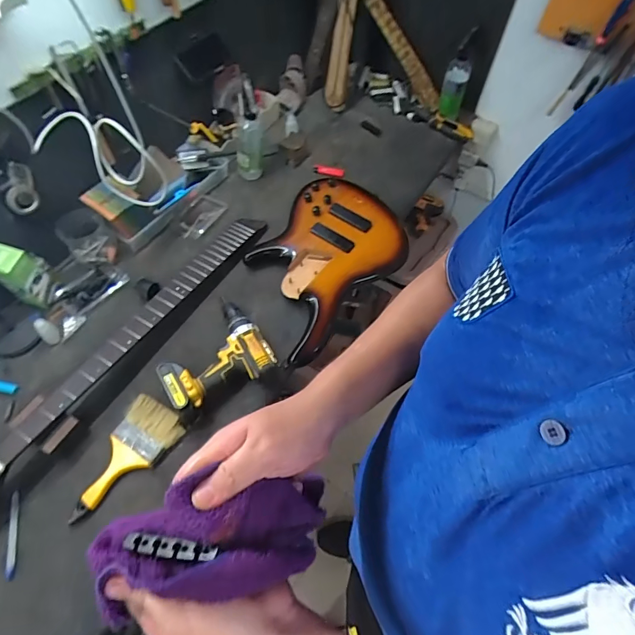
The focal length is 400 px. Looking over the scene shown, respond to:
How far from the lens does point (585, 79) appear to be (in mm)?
1028

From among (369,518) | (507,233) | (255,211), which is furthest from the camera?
(255,211)

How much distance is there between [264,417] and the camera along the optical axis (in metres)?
0.35

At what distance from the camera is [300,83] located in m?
1.28

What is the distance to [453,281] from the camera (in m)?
0.42

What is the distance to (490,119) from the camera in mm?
1280

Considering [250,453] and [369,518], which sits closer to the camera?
[250,453]

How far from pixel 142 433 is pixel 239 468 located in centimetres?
47.8

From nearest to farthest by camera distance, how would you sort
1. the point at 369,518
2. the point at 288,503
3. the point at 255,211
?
the point at 288,503
the point at 369,518
the point at 255,211

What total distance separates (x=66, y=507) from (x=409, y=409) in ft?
2.13

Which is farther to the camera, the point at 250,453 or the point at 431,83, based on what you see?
the point at 431,83

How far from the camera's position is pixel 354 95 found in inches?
51.99

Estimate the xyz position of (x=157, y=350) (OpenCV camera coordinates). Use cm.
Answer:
(-32.2, 6.6, 81.4)

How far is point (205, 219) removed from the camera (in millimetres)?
1016

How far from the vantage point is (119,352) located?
756 millimetres

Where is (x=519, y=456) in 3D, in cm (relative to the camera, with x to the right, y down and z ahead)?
(11.1, 7.6, 22.3)

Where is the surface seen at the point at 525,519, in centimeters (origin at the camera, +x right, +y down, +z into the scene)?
(10.7, 10.4, 20.8)

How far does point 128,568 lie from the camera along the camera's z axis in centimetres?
29.5

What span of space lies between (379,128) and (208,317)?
798 mm

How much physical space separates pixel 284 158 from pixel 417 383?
93.1 centimetres

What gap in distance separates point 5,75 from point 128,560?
77.8cm

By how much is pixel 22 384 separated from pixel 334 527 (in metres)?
1.00

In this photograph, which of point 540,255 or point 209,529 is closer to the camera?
point 540,255
